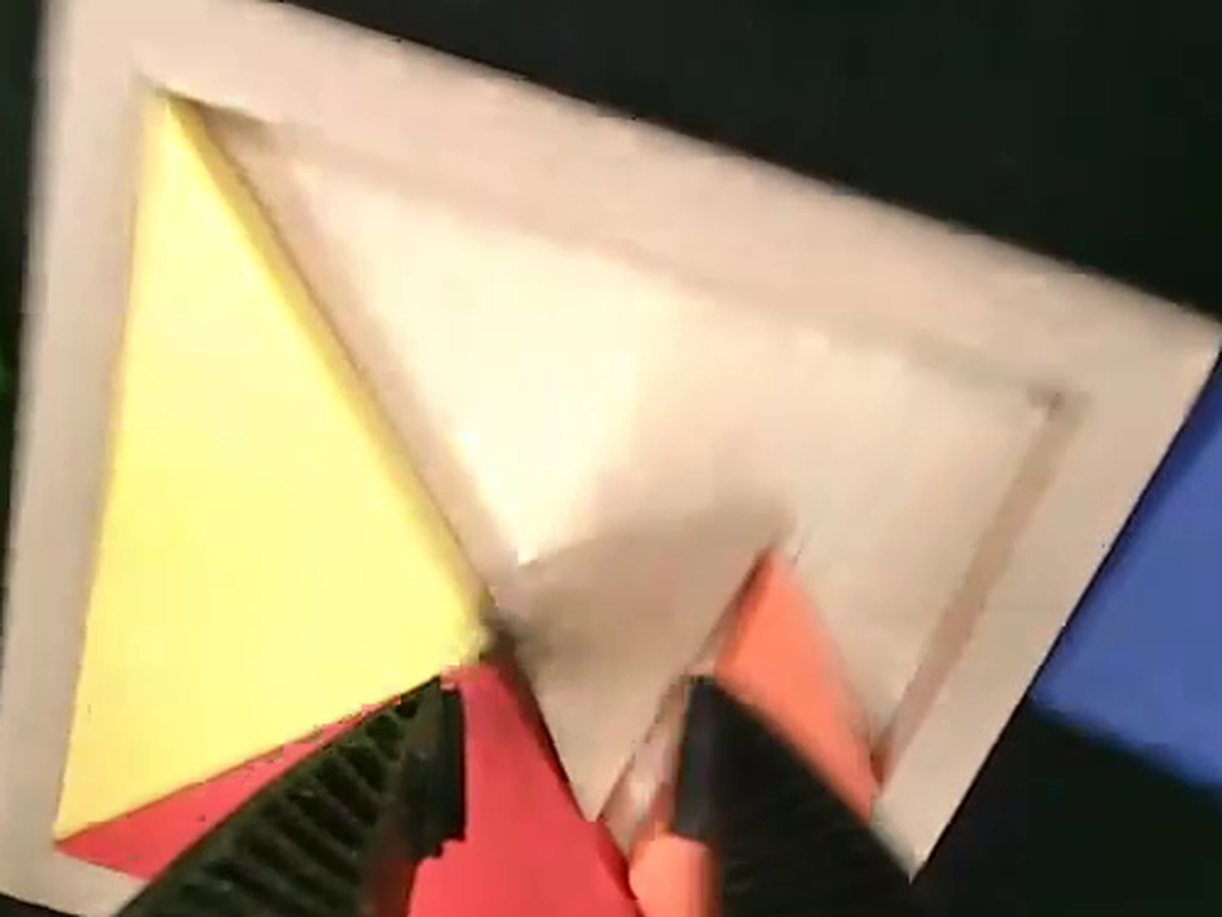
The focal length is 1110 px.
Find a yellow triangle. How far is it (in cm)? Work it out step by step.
Location: (282, 580)
Edges: (111, 468), (434, 509)
Span in the image = √((434 − 111)² + (509 − 468)²) = 326 px
True span ≈ 3.9 cm
Depth = focal length × true span / span in the image = 1110 × 3.9 / 326 = 13.3 cm
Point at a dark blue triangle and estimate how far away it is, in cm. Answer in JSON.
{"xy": [1196, 654], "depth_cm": 13.5}
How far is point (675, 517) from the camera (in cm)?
13.8
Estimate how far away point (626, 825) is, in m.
0.156
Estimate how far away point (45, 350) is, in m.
0.130
